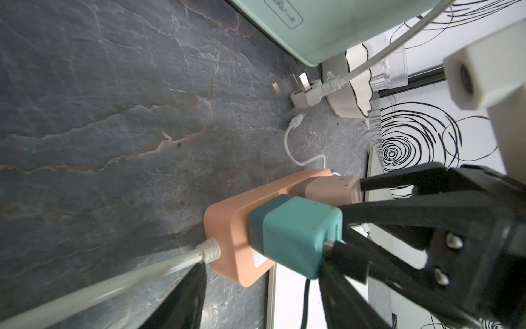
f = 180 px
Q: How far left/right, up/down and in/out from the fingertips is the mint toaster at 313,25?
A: Right: 4.7 cm, up: 11.9 cm, forward: 13.7 cm
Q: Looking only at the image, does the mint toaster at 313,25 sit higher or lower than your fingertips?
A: Higher
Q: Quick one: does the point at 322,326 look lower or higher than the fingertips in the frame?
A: Lower
